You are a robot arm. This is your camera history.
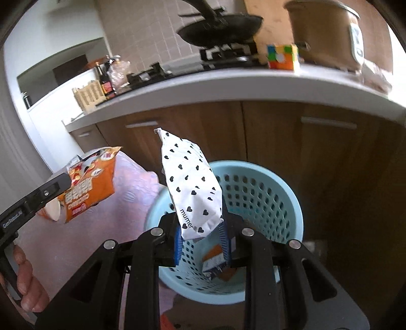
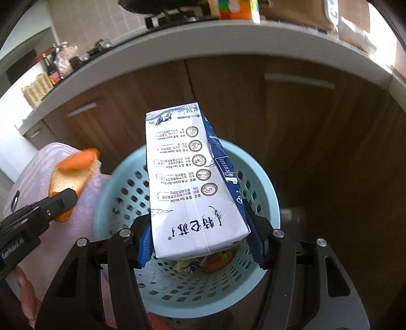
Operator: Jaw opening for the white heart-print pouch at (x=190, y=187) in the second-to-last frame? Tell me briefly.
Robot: Something like 3.2 centimetres.
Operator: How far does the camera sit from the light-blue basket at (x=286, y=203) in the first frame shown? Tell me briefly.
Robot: Somewhere near 24.0 centimetres.
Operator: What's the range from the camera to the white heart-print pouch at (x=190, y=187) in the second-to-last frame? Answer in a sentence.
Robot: It's roughly 9.6 centimetres from the lens.
